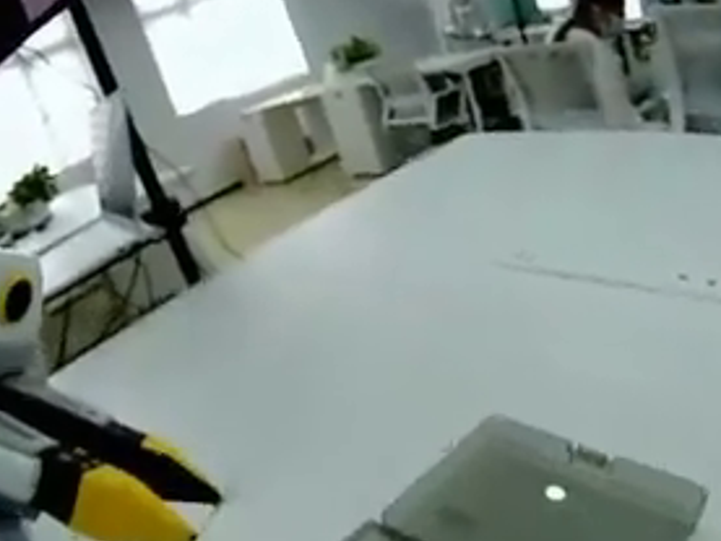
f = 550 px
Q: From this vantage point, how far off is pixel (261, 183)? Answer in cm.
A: 519.2 centimeters from the camera.
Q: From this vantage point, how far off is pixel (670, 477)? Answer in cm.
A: 26.3 centimeters from the camera.
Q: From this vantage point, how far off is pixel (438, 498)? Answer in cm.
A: 30.8 centimeters from the camera.
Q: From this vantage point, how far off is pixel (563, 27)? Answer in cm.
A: 182.3 centimeters from the camera.
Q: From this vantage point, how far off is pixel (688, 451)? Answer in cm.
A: 30.8 centimeters from the camera.
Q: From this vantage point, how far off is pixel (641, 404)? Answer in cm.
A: 36.3 centimeters from the camera.
